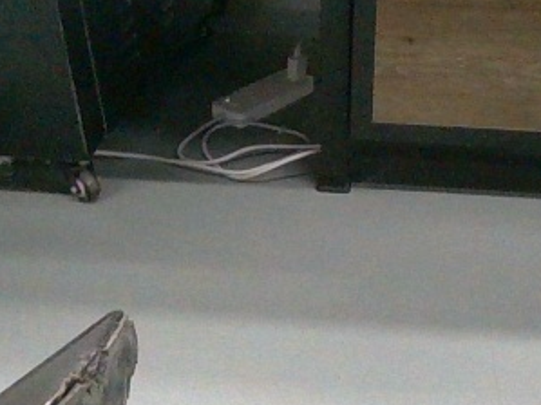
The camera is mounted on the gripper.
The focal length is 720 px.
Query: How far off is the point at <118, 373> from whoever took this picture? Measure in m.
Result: approx. 0.10 meters
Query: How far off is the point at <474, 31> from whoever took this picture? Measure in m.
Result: approx. 0.89 meters
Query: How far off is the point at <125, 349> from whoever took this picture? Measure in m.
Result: approx. 0.10 meters
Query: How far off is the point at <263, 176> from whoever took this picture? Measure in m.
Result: approx. 1.13 meters
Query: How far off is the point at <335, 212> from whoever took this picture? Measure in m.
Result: approx. 1.05 meters
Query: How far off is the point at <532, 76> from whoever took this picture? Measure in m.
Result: approx. 0.90 meters
